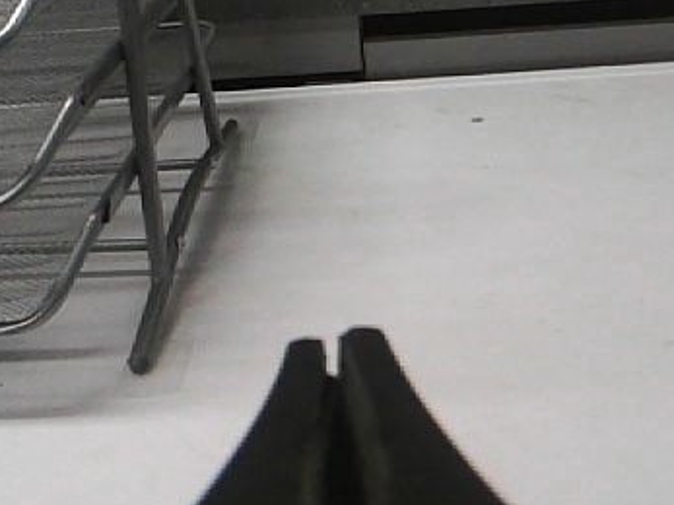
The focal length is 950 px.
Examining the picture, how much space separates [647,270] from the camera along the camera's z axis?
18.43 inches

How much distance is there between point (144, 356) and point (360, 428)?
0.36 metres

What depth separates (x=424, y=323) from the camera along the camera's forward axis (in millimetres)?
449

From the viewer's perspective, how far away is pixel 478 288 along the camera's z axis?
47.0 centimetres

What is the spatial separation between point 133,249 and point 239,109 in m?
0.23

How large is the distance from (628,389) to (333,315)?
5.48 inches

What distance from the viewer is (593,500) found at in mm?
349

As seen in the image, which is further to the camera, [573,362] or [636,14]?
[636,14]

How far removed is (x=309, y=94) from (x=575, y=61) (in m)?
0.20

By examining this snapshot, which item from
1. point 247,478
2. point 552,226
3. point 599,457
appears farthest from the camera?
point 552,226

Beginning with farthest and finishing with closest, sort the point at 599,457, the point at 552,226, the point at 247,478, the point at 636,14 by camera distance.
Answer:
the point at 636,14
the point at 552,226
the point at 599,457
the point at 247,478

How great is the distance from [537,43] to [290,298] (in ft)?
1.05

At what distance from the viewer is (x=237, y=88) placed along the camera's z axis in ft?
2.42

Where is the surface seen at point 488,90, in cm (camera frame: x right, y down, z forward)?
(11.2, -12.0, 69.5)

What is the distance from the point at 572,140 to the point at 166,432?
0.33 meters

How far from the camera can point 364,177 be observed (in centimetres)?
58.8

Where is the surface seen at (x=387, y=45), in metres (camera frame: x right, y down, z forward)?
(0.038, -0.155, 0.701)

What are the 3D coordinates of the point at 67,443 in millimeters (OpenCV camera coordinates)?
(-111, 78, 406)

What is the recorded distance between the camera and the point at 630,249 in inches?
19.11

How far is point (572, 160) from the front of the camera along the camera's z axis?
57.9 centimetres

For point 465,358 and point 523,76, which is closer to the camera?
point 465,358

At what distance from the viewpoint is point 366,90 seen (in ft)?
2.36
